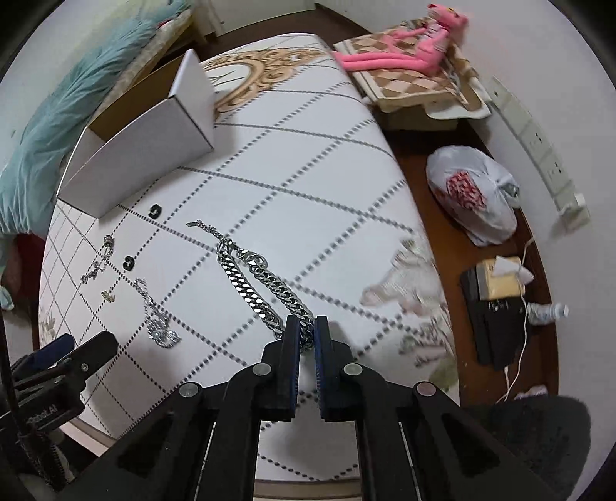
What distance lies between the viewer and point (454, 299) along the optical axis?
0.51 m

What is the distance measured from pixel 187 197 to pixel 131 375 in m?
0.16

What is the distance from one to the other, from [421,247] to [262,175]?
121 mm

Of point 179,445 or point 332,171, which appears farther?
point 332,171

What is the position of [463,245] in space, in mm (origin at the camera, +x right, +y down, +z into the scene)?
(420, -45, 535)

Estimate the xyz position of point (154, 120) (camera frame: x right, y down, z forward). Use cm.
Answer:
(-11.6, -10.9, 13.0)

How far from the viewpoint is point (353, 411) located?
0.213ft

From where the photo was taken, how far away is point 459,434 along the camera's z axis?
4.3 cm

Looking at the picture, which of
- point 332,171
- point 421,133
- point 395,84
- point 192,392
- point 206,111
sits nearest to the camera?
point 192,392

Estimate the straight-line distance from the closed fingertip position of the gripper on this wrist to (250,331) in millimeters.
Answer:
37

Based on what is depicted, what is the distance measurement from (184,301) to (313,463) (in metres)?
0.14

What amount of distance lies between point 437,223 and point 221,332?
607 millimetres

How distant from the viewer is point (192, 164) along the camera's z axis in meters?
0.18

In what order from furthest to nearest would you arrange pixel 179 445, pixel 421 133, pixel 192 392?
pixel 421 133
pixel 192 392
pixel 179 445

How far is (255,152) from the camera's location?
0.571 feet

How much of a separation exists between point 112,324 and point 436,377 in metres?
0.26

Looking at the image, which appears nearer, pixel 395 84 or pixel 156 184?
pixel 156 184

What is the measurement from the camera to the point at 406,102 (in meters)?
0.45

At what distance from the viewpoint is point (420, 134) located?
25.30 inches

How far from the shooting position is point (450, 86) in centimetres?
44.1

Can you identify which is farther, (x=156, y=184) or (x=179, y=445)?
(x=156, y=184)

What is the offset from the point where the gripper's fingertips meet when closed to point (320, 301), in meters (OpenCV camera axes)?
(0.007, -0.014, 0.006)

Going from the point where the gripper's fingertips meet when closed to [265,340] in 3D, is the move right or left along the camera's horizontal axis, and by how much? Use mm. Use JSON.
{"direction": "left", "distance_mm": 25}

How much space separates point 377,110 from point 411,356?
611 mm

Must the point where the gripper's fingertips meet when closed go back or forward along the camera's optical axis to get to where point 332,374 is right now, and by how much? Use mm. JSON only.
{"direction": "back", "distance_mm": 51}

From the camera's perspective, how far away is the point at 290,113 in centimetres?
18.1

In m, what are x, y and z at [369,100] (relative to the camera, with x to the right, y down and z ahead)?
(0.164, -0.421, 0.498)
